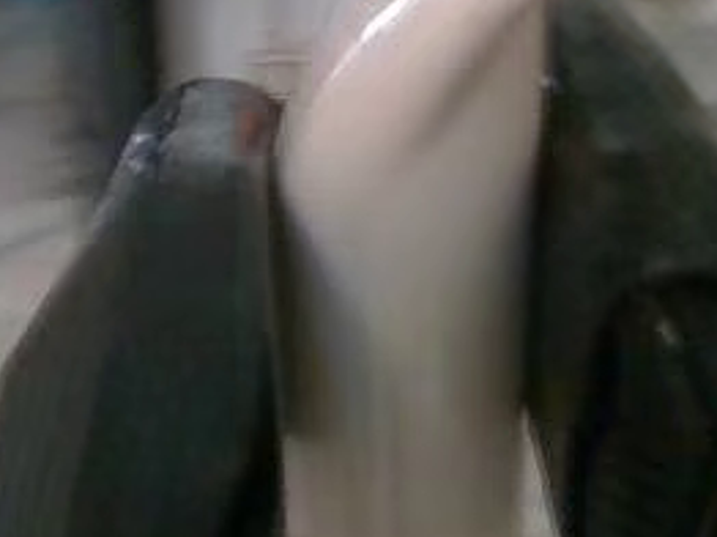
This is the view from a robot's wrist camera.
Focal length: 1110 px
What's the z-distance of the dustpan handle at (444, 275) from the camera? I'd estimate 3.0 inches.
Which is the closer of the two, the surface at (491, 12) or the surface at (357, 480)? The surface at (491, 12) is the nearer one.
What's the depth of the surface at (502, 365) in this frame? The depth is 3.2 inches.
